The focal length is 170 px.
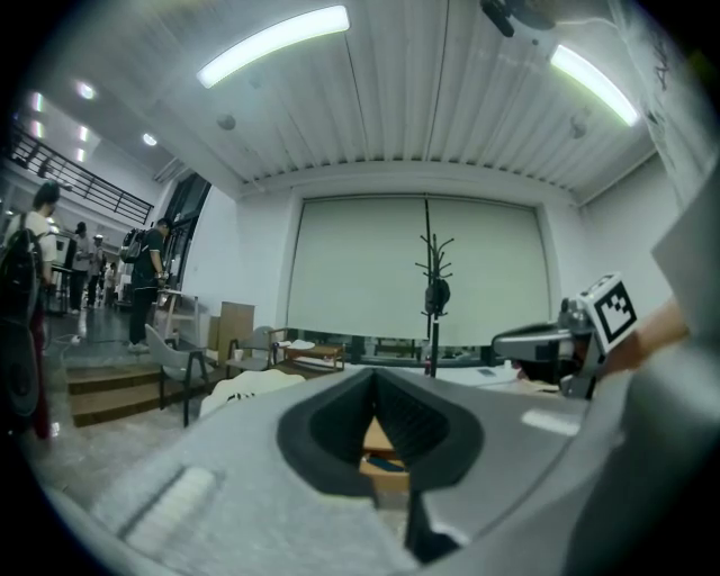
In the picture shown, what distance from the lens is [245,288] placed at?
1947 mm

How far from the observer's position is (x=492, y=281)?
70.67 inches

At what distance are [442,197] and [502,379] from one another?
2288 mm

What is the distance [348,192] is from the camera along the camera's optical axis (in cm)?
217.1

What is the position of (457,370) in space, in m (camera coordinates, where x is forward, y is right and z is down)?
(1.701, 0.987, 1.022)

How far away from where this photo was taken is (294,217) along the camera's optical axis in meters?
2.10

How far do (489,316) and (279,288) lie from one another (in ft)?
8.28

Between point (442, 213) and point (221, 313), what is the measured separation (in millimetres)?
3275

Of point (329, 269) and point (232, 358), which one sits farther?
point (329, 269)

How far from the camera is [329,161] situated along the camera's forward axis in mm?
1926

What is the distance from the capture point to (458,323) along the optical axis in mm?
1771

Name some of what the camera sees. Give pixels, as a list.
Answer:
- open drawer (381, 458)

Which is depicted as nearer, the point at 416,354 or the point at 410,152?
the point at 410,152

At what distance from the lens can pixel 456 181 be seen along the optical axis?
180.2 cm

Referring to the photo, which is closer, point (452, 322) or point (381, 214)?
point (452, 322)

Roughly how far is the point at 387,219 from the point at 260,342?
6.976 feet

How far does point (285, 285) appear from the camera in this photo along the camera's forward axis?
1993 millimetres

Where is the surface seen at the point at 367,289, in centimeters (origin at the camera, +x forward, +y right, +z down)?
(195.7, -4.5, 8.8)
